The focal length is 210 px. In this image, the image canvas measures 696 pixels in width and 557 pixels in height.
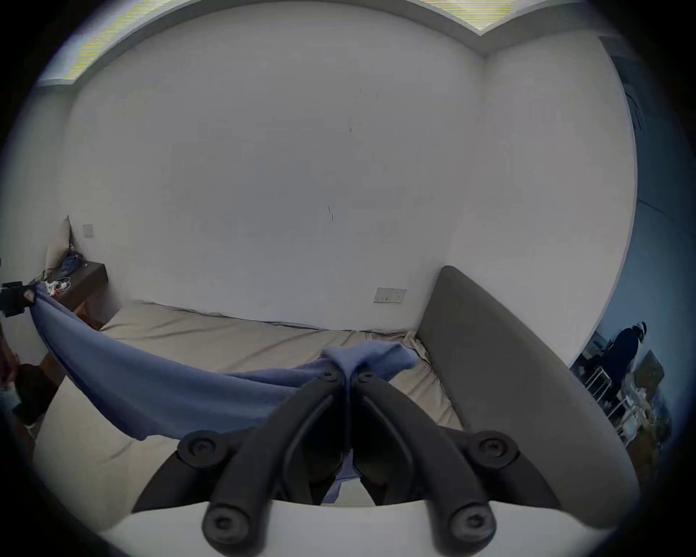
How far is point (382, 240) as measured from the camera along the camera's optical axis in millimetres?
994

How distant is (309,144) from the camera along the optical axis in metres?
0.757

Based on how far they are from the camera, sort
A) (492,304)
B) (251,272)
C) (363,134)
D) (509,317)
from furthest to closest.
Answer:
(251,272) > (363,134) > (492,304) > (509,317)

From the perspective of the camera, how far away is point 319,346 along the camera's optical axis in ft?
3.420

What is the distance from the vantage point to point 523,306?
590mm

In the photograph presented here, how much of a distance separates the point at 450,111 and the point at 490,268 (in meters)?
0.802

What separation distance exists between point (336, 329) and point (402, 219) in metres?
0.718

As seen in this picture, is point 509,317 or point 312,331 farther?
point 312,331

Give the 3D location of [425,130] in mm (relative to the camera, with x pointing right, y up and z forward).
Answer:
(370, 705, 772)

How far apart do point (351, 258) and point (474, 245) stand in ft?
2.051

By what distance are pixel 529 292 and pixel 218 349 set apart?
4.486ft

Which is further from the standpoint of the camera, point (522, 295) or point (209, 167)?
point (209, 167)

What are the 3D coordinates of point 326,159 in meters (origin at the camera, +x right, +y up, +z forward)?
(-0.091, 0.520, 0.797)

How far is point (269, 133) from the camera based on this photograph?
27.90 inches

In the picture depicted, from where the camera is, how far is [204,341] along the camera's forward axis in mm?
860

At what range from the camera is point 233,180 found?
0.772m

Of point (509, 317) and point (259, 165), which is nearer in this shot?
point (509, 317)

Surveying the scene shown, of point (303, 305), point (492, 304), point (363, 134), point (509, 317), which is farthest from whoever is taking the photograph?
point (303, 305)

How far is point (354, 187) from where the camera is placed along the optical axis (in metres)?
0.869

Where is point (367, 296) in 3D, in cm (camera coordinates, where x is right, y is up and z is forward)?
(10.6, -9.8, 112.8)

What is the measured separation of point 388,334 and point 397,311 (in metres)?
0.156

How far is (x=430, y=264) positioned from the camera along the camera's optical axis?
108.8cm

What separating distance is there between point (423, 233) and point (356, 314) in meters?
0.581
